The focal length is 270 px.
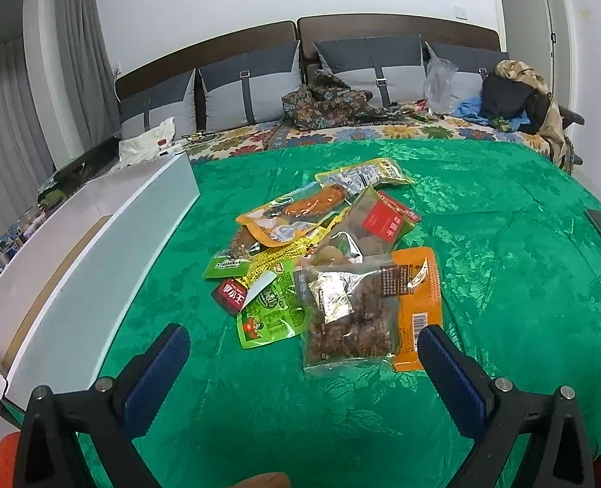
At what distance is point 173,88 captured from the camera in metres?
1.254

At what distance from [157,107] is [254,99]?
0.599 meters

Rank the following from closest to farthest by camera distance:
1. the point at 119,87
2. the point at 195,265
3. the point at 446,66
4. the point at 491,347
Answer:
the point at 491,347
the point at 195,265
the point at 446,66
the point at 119,87

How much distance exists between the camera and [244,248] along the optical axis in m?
0.330

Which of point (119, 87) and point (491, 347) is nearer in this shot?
point (491, 347)

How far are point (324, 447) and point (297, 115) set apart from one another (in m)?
1.118

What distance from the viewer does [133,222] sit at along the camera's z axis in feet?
1.055

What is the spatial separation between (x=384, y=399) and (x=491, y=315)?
139mm

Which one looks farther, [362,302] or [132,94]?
[132,94]

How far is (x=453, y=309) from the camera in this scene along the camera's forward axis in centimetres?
23.1

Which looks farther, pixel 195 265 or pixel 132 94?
pixel 132 94

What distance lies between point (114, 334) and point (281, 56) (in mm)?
1428

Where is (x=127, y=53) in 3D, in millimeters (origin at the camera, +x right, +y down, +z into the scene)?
(-1199, -1330, 1222)

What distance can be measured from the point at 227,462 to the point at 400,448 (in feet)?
0.429

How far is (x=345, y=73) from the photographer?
1152 mm

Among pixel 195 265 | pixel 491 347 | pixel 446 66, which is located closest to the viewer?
pixel 491 347

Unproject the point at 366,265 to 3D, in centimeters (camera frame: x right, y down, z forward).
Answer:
(5.6, 1.8, 22.1)

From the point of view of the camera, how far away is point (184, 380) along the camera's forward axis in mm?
214

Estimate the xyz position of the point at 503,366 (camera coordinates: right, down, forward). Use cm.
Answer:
(18.0, 10.7, 17.0)

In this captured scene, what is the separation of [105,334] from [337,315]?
27.0cm

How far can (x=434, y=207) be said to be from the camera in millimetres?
370

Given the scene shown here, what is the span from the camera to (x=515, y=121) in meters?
0.893

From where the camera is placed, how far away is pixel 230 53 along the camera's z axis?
4.016ft
